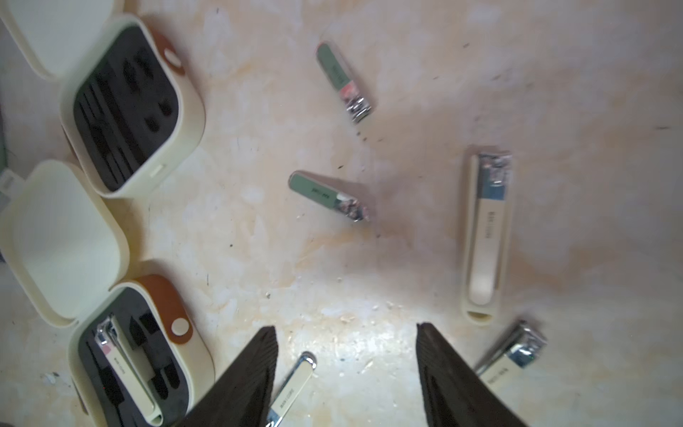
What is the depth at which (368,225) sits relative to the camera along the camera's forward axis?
15.6 cm

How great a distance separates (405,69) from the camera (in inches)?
5.97

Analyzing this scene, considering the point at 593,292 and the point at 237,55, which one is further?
the point at 237,55

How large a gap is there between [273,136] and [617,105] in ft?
0.655

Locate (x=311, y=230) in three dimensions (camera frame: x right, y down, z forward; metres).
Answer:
(-0.021, 0.012, 0.165)

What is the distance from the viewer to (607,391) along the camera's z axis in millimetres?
124

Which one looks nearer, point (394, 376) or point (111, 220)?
point (394, 376)

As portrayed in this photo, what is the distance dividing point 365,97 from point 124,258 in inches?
8.47

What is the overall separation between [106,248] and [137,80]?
0.127m

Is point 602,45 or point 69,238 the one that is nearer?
point 602,45

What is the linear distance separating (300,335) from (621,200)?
0.651ft

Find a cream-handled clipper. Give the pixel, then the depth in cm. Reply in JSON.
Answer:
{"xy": [126, 366], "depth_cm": 18.3}

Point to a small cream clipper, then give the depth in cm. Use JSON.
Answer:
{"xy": [295, 377], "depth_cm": 16.6}

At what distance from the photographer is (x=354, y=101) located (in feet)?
0.510

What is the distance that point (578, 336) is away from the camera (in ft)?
0.418

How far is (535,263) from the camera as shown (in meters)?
0.133

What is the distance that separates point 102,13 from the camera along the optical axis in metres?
0.194

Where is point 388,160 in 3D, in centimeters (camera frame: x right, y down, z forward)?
(3.0, -3.0, 15.3)

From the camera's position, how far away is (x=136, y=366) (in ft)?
0.605
